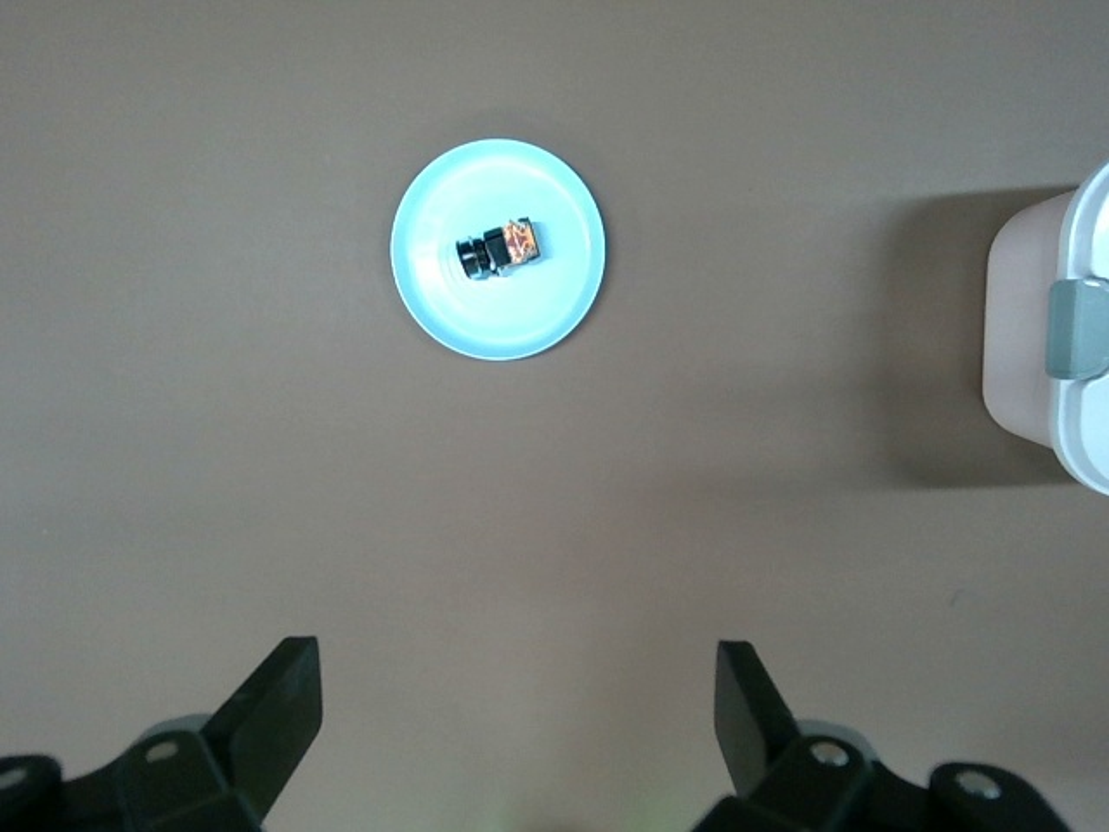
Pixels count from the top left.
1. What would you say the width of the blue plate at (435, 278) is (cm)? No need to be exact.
Close to 19 cm.
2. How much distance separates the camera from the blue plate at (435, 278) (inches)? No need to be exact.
Roughly 23 in from the viewpoint.
